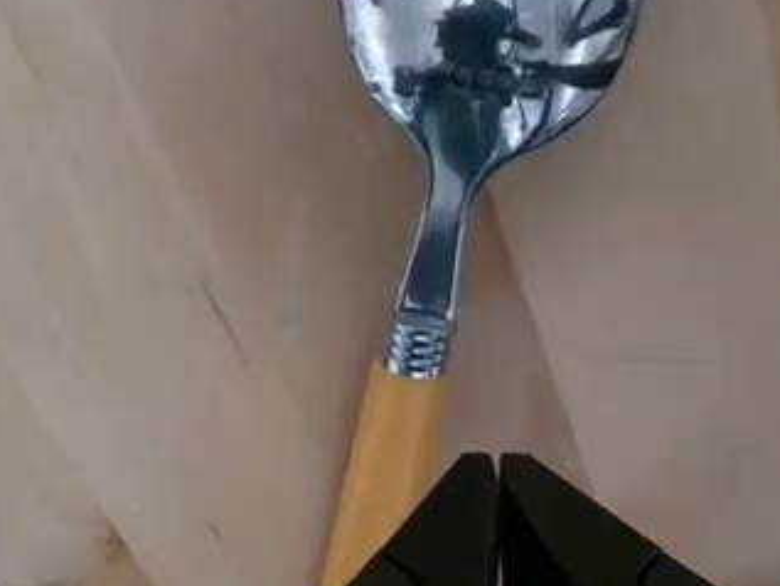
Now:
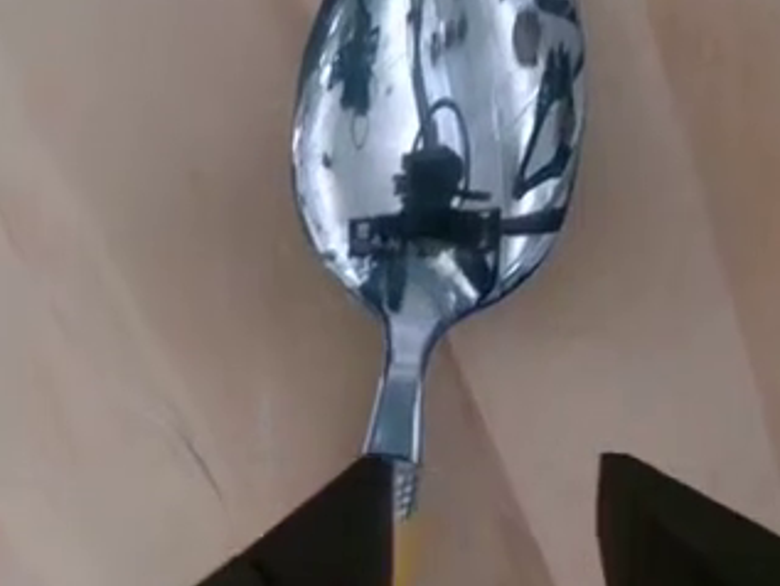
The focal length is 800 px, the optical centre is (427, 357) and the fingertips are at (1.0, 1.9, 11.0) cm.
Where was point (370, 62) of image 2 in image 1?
out of view
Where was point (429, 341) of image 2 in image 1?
[471, 183]
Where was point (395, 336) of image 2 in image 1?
[437, 175]
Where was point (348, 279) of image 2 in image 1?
[395, 113]
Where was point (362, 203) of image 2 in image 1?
[410, 43]
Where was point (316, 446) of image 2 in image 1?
[346, 303]
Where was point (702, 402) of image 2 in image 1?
[746, 270]
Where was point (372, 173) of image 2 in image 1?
[420, 16]
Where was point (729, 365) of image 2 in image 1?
[777, 232]
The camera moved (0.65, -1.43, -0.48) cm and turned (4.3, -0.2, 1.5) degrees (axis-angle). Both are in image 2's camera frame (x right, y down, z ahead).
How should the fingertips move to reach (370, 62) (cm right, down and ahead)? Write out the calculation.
Match in image 1: out of view, so can't triangulate
Depth by eye ≈ 11.2 cm
Right of the camera = (x − centre x) × depth / focal length = (370 − 427) × 11.2 / 800 = -0.8 cm
Down from the camera = (y − centre y) × depth / focal length = (62 − 357) × 11.2 / 800 = -4.1 cm
From the fingertips = (right, down, depth) − fingertips = (-0.8, -4.1, 11.2) − (1.0, 1.9, 11.0) = (-1.8, -6.0, 0.2) cm
Between the fingers? no
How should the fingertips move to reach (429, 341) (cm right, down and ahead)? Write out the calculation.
Match in image 1: (471, 183)
Lens distortion: small
With the camera's turn undone = (471, 183) rotated by (-4.3, 0.2, -1.5) degrees = (469, 244)
Shift in y = 244 − 341 = -97 px
Pixels from centre = 244 − 357 = -113 px
Depth = (focal length × move down − pixels from centre × move ahead) / shift = (800 × (-1.43) − (-113) × (-0.48)) / (-97) = (-1144 − 54.24) / (-97) = -1198.24 / (-97) = 12.4 cm
Right of the camera = (x − centre x) × depth / focal length = (429 − 427) × 12.4 / 800 = 0.0 cm
Down from the camera = (y − centre y) × depth / focal length = (341 − 357) × 12.4 / 800 = -0.2 cm
From the fingertips = (right, down, depth) − fingertips = (0.0, -0.2, 12.4) − (1.0, 1.9, 11.0) = (-1.0, -2.1, 1.4) cm
Between the fingers? no
